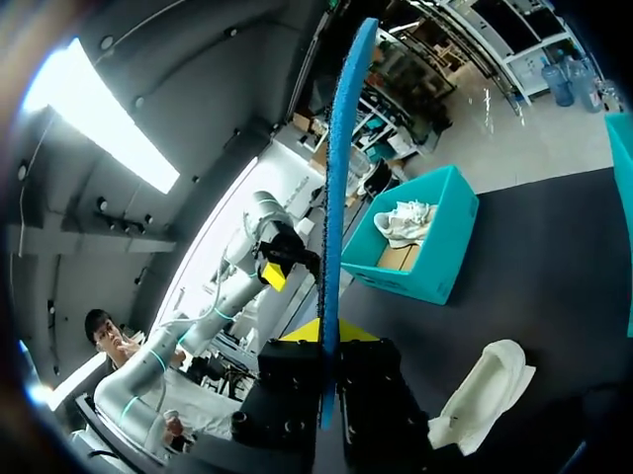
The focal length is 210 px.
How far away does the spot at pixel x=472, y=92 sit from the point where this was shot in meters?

2.37

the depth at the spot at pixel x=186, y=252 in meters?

3.88

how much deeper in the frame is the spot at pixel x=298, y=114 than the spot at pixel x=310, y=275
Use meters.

2.59

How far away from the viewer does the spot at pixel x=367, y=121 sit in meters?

3.01

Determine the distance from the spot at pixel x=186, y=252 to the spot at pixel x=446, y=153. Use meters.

5.25

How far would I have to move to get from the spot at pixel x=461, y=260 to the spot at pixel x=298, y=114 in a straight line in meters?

4.77

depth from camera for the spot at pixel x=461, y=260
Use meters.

0.41

